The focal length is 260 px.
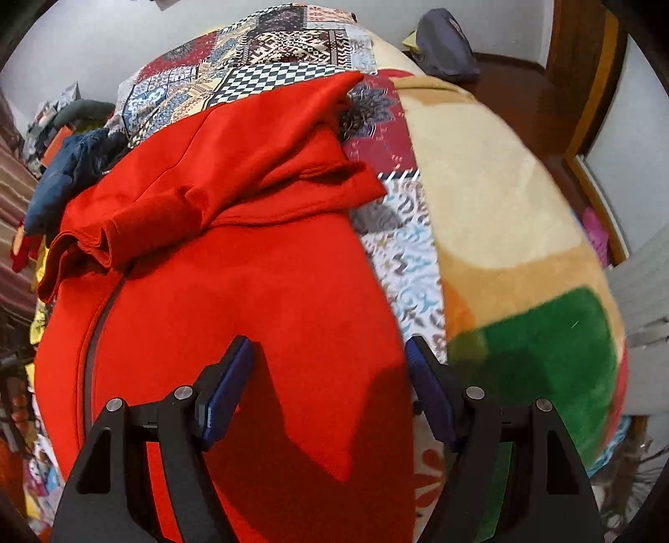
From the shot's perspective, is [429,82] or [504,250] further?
[429,82]

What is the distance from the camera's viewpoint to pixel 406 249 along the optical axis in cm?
15.0

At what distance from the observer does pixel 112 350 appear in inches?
4.60

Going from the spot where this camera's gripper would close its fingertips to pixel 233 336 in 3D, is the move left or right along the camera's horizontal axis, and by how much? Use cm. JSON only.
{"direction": "left", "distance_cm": 4.6}

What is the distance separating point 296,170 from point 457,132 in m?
0.154

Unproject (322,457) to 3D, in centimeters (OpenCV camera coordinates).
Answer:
(-0.2, 7.3, 8.6)

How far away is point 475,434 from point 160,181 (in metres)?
0.248

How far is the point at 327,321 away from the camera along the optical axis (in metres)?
0.115

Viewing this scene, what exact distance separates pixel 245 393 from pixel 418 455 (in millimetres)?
83

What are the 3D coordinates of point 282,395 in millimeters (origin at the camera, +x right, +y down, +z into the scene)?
(-19, 51, 101)

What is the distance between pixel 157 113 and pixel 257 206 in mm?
442

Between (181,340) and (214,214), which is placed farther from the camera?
(214,214)

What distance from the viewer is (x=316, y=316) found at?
4.62 inches

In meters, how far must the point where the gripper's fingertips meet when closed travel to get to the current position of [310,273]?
0.039

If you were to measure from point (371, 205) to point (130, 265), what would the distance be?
18.1cm

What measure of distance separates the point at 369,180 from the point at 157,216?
0.134 meters

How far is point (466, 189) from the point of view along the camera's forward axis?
161mm

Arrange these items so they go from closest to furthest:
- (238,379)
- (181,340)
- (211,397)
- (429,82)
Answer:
(211,397) < (238,379) < (181,340) < (429,82)

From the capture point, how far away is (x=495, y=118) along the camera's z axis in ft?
0.649

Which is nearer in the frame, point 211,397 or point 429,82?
point 211,397

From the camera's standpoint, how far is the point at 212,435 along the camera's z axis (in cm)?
6.1

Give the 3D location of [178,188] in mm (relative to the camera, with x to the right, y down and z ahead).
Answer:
(-104, -62, 153)

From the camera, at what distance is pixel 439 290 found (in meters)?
0.131

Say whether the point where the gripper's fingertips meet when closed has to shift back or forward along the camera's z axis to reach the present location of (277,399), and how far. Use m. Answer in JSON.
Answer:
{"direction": "back", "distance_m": 0.029}

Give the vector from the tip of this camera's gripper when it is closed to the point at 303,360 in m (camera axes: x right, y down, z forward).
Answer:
(-0.011, 0.000, -0.022)

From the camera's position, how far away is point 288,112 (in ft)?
0.594

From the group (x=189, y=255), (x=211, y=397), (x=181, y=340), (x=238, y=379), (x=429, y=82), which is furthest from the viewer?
(x=429, y=82)
